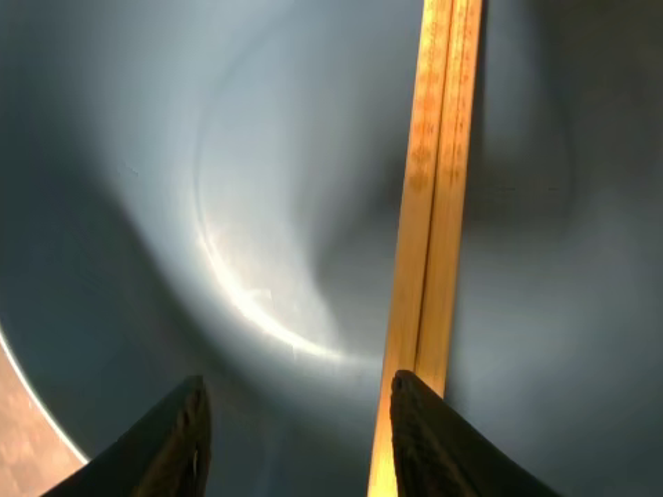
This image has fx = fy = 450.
i need the depth for the surface at [192, 340]
(Unit: meters) Use a full sentence.
The surface at [192, 340] appears at a camera distance of 0.144 metres.
Is it more than 0.08 metres from the camera to the surface at [156, 286]?
Yes
Find the distance between the surface at [600, 124] and the camera. (Unit: meters) Use a full sentence.
Judging by eye, the surface at [600, 124] is 0.140 metres from the camera.
Next, the distance between the surface at [373, 119] and the surface at [68, 66]. (Unit: meters) Use a full sentence.
distance from the surface at [373, 119] to the surface at [68, 66] is roughly 0.087 metres
the depth at the surface at [57, 256]? (Unit: meters) Use a full sentence.
The distance from the camera to the surface at [57, 256] is 0.114 metres.
Seen from the camera, which is farther off, the surface at [68, 66] or the surface at [373, 119]? Use a full sentence.
Comparing the surface at [68, 66] with the surface at [373, 119], the object at greater depth is the surface at [373, 119].
